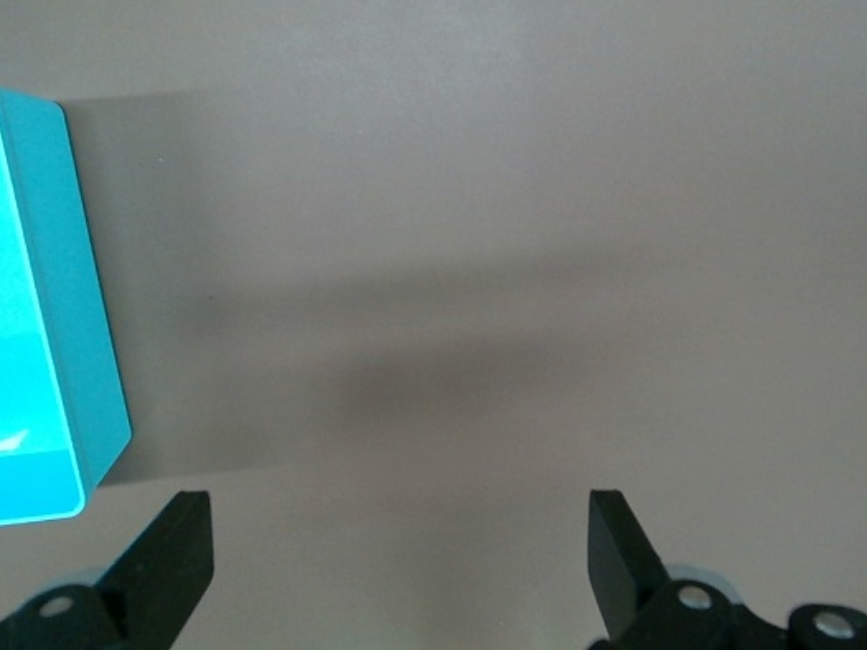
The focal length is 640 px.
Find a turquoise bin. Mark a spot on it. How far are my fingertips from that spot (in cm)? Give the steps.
Where the fingertips would meet: at (403, 502), depth ≈ 16.4 cm
Turquoise bin: at (18, 409), depth ≈ 56.6 cm
Forward = object depth - fingertip depth = 56.6 - 16.4 = 40.2 cm
Right of the fingertips ≈ -37.0 cm
Down from the fingertips ≈ 7.1 cm
Total distance = √(forward² + right² + down²) = √(40.2² + (-37.0)² + 7.1²) = 55.1 cm
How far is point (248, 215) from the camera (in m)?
0.535
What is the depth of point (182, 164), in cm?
52.6
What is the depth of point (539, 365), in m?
0.568
